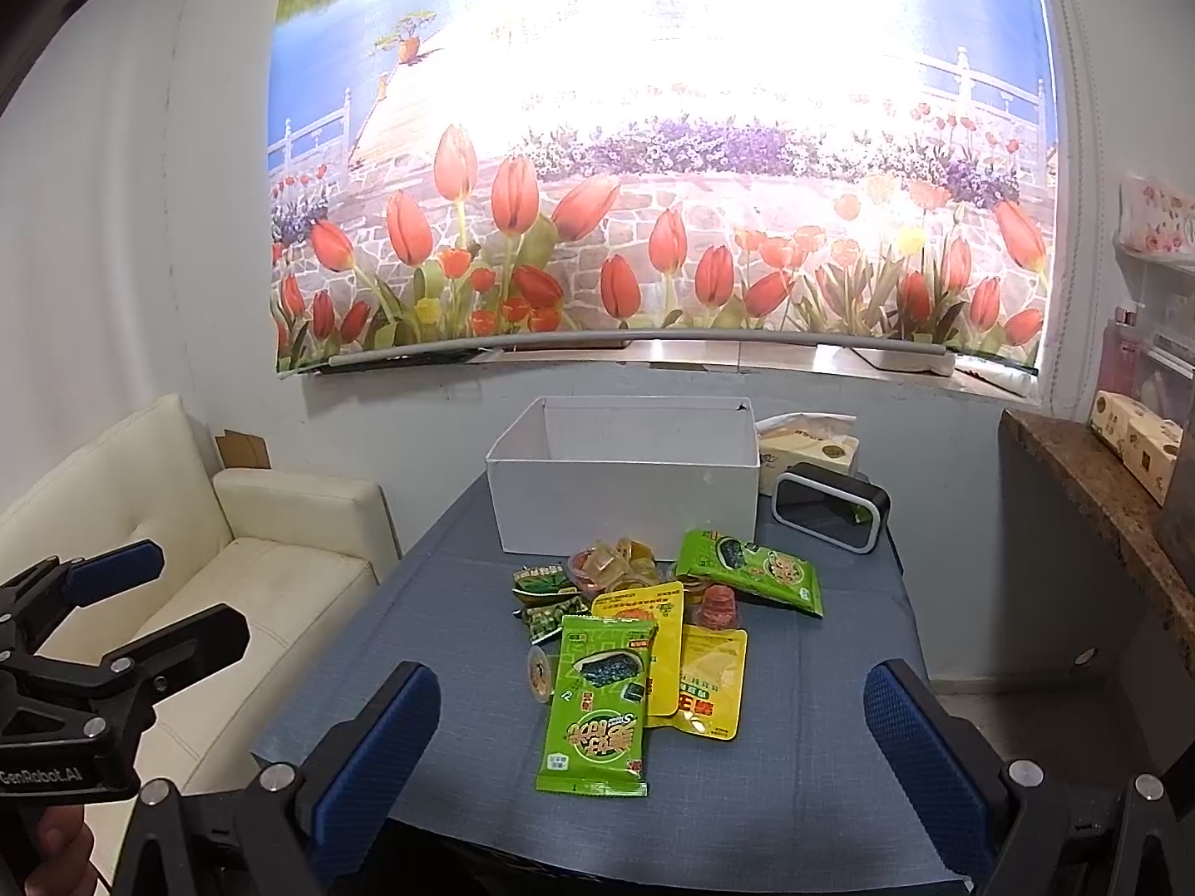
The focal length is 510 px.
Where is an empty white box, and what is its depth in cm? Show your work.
Position in the image: (624, 477)
Edge pixels: (488, 477), (758, 477)
Apparent size = 758 - 488 = 270 px
True size ~ 28.3 cm
Distance = focal length * true size / apparent size = 510 * 28.3 / 270 = 53.5 cm
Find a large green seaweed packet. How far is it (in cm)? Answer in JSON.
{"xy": [604, 706], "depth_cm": 36.4}
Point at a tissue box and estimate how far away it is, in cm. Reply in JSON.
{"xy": [810, 448], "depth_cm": 62.7}
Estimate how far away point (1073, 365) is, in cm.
62.5
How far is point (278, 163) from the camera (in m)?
0.624
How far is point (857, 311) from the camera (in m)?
0.708
